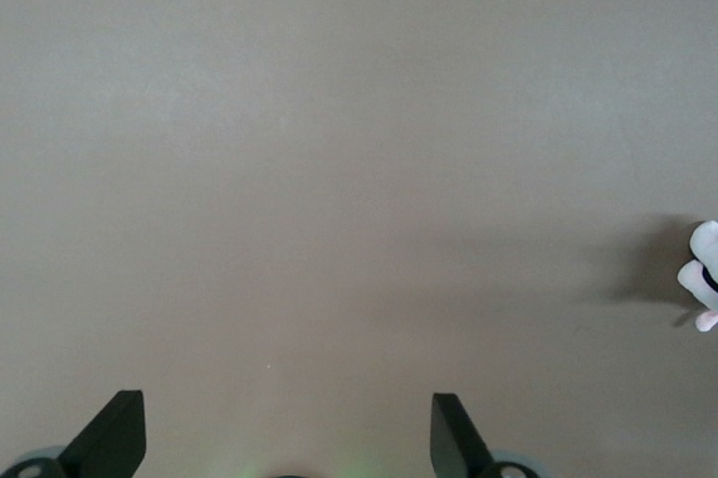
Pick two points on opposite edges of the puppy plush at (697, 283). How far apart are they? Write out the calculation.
Physical span ≈ 13.1 cm
Edge pixels: (697, 227), (697, 328)
Span in the image = 328 − 227 = 101 px
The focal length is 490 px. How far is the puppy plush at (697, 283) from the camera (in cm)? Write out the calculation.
Distance from the camera = focal length × physical span / span in the image = 490 × 13.1 / 101 = 63.6 cm
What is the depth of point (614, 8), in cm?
57.6
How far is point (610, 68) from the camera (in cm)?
58.9
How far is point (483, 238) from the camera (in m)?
0.633
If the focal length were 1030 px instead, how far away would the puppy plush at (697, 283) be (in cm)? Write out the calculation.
Distance from the camera = focal length × physical span / span in the image = 1030 × 13.1 / 101 = 133.6 cm
